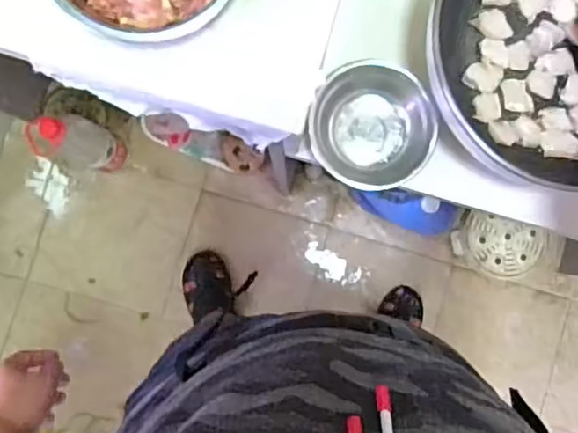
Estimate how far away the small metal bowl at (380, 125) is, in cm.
63.6
